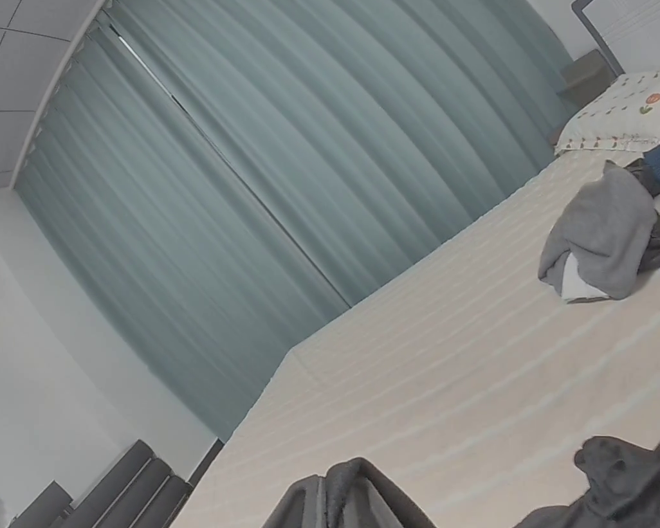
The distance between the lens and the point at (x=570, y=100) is 133.3 cm.
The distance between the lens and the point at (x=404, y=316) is 92.8 cm.
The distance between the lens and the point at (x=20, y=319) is 190.2 cm.
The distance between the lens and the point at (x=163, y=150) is 180.8 cm.
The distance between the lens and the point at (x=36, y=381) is 181.3 cm.
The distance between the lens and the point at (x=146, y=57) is 168.0 cm.
